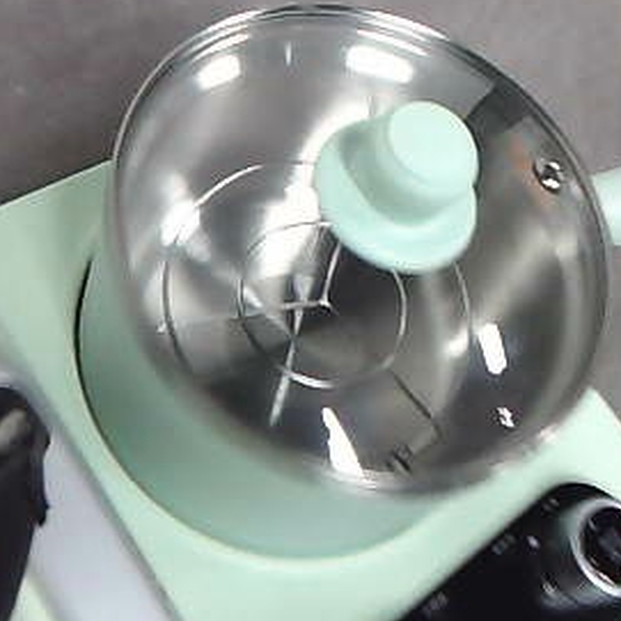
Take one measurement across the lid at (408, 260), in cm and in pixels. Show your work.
True size ~ 15.0 cm
Endpoints: (114, 169), (600, 320)
Size in pixels = sqrt((600 - 114)**2 + (320 - 169)**2) = 509 px
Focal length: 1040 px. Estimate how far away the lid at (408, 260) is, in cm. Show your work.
Depth = focal length * true size / size in pixels = 1040 * 15.0 / 509 = 30.6 cm
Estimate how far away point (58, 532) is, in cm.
25.4
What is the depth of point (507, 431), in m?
0.300
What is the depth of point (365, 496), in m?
0.269
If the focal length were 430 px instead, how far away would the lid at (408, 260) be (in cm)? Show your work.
Depth = focal length * true size / size in pixels = 430 * 15.0 / 509 = 12.7 cm
